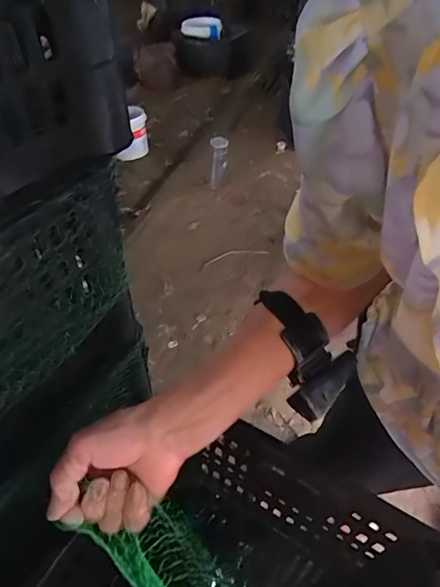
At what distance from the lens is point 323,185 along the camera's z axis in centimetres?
27.6

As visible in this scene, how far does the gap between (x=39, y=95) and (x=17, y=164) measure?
4.0 centimetres

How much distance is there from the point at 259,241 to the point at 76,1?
143.8 cm

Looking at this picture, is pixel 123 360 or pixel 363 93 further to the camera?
pixel 123 360

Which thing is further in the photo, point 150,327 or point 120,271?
point 150,327

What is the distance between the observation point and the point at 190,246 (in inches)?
61.12

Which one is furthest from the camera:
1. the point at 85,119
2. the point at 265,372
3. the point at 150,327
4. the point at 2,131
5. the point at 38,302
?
the point at 150,327

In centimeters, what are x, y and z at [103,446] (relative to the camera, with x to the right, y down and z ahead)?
(-8.8, 11.6, 33.2)

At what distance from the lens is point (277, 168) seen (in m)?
1.936

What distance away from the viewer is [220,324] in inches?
52.72

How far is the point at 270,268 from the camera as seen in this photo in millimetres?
1500

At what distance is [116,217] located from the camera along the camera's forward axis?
36.1 centimetres

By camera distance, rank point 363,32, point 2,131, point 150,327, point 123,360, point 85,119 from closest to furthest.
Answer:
point 363,32 < point 2,131 < point 85,119 < point 123,360 < point 150,327

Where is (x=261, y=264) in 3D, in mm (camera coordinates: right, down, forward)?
(142, -98, 1501)

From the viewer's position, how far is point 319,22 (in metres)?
0.217

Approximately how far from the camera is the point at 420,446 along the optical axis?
0.402 metres

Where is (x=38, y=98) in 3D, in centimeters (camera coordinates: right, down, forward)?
(-10.2, -10.9, 24.7)

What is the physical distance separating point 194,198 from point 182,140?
0.845 meters

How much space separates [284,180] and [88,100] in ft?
5.498

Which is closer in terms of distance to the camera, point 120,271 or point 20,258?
point 20,258

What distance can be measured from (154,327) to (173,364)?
0.138 meters

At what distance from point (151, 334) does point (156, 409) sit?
95.4cm

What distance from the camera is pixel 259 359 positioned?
366 mm
